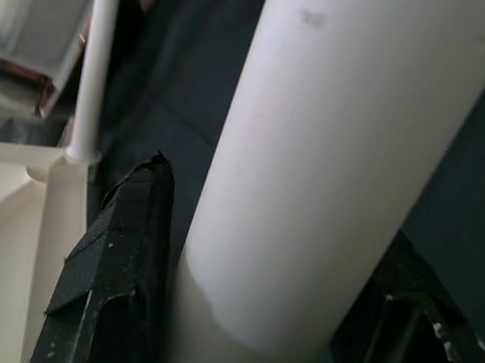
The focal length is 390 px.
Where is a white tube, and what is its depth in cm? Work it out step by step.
Location: (381, 38)
Edges: (233, 99), (434, 166)
Size in the image = √((434 − 233)² + (166 − 99)²) = 212 px
Real size ≈ 3.1 cm
Depth = focal length × real size / size in the image = 390 × 3.1 / 212 = 5.7 cm
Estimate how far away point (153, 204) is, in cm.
7.5
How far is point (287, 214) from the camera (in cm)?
5.7
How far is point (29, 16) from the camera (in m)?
0.588
